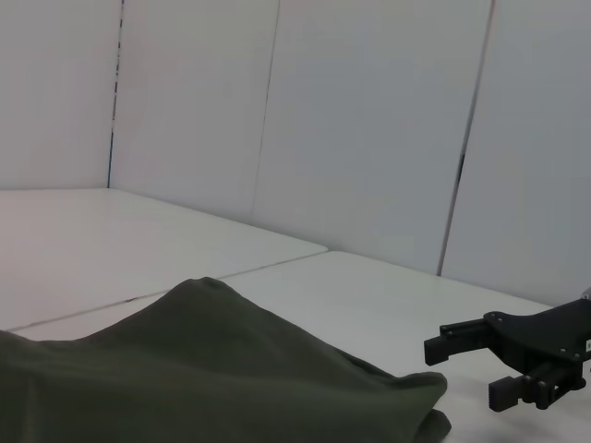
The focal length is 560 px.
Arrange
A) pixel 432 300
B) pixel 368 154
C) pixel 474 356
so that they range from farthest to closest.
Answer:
pixel 368 154 > pixel 432 300 > pixel 474 356

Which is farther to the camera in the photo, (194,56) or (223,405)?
(194,56)

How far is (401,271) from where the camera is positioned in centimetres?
87.6

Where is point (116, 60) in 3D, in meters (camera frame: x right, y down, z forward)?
(-0.352, -0.337, 1.159)

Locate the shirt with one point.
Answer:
(184, 369)

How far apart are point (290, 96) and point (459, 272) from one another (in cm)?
41.1

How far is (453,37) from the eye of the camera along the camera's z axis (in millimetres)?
831

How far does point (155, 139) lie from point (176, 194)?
12.0cm

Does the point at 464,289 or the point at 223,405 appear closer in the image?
the point at 223,405

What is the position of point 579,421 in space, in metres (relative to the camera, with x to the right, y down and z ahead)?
(0.236, 0.160, 0.461)

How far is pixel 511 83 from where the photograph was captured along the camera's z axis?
80.0 centimetres

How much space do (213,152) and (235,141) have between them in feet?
0.178

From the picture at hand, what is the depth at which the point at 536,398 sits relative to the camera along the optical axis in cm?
40.1

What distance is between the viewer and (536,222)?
80.7cm

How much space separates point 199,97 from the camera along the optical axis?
108.0cm

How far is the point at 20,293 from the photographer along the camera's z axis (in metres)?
0.561

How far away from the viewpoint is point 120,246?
2.557 ft

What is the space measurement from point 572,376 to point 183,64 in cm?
88.9
